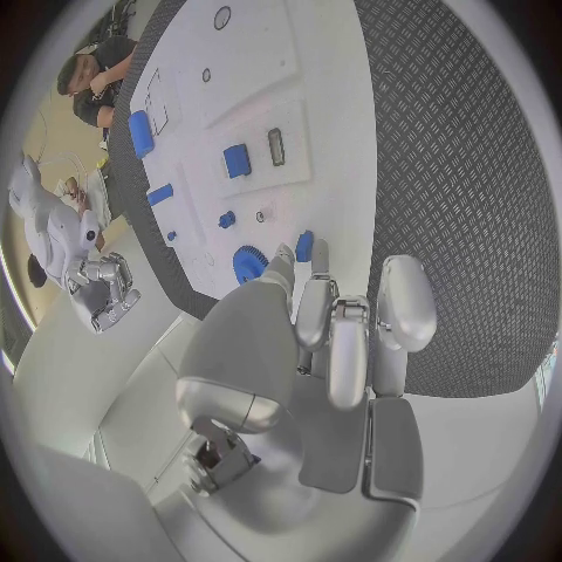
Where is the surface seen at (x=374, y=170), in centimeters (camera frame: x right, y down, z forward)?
(6.6, -6.6, 9.5)

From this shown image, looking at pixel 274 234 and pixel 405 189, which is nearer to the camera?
pixel 405 189

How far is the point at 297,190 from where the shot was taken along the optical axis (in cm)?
13.0

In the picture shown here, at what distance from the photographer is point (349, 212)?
0.121 metres

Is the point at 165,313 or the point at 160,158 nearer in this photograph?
the point at 160,158

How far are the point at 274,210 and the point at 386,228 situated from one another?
10.6 centimetres

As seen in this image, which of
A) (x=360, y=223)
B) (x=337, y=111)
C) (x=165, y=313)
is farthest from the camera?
(x=165, y=313)

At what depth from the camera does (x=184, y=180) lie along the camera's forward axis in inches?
7.09

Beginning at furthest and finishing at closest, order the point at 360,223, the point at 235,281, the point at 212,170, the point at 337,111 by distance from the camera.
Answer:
1. the point at 235,281
2. the point at 212,170
3. the point at 360,223
4. the point at 337,111

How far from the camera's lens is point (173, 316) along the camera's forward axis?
1109 mm

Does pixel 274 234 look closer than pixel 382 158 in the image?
No

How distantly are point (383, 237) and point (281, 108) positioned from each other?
120 mm

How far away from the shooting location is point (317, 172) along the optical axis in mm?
114

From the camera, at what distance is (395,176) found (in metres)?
0.093

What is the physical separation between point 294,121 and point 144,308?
1226 millimetres

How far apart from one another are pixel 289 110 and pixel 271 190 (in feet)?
0.200

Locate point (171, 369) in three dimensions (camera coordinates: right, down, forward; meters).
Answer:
(-0.928, 0.575, 1.048)

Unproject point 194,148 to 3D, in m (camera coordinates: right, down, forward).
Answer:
(-0.108, -0.131, 0.149)

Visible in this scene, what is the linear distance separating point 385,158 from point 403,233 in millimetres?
52

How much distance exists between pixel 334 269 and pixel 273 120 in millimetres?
124

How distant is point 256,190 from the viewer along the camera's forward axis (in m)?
0.148

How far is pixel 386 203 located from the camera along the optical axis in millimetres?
106

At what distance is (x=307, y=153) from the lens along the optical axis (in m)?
0.108
